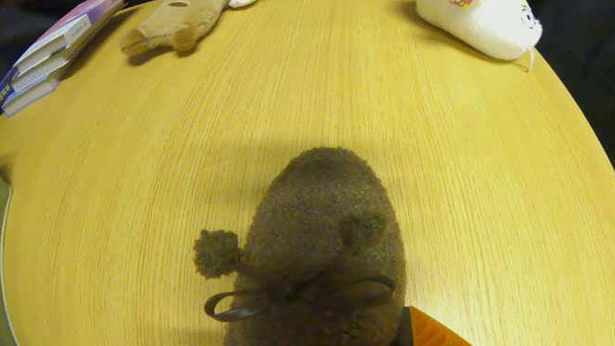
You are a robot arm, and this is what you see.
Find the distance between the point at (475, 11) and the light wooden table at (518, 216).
25.9 centimeters
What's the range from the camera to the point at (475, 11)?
25.7 centimeters
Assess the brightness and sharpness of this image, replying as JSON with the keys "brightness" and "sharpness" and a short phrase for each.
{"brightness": "well lit tabletop with dark corners", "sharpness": "somewhat soft and grainy"}
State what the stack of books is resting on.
The stack of books is resting on the light wooden table.
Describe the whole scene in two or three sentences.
A brown, fuzzy, rounded object with a dark ribbon bow and small pom-pom-like tufts sits in the foreground on a light wooden table. Toward the far side of the table are a stack of books, a tan plush-like item and a white, soft-looking object. Part of something orange and black shows at the bottom edge.
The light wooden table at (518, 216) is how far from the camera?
19.1 centimeters
